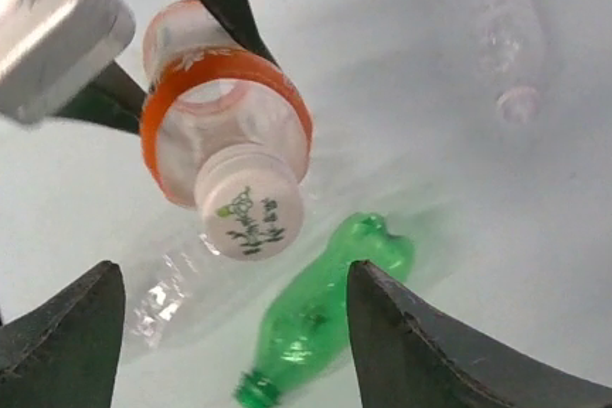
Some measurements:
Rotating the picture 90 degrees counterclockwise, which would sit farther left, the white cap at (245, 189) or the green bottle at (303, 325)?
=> the white cap
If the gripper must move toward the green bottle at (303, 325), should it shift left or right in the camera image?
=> right
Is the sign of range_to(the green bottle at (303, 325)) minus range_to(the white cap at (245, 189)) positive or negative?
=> positive
